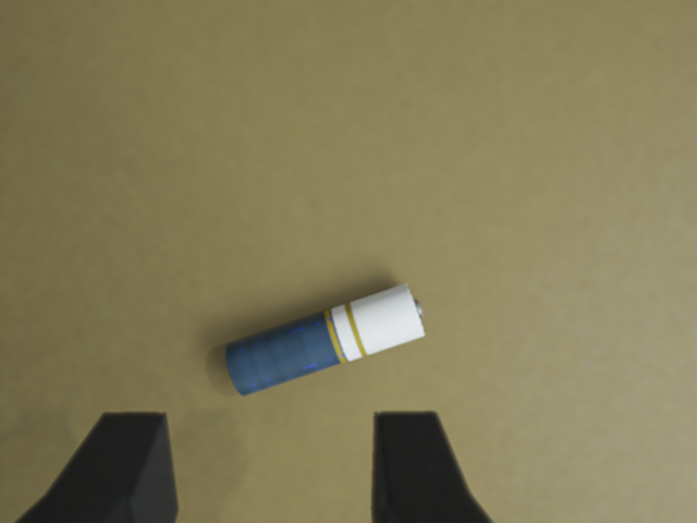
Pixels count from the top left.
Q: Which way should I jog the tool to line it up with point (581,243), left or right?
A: right
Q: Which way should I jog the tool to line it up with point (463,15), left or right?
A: right
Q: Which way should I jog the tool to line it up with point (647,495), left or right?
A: right
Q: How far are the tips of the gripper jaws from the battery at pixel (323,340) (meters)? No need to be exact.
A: 0.06
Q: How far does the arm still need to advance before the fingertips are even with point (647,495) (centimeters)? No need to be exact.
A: 5
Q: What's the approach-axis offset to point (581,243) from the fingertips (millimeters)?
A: 78
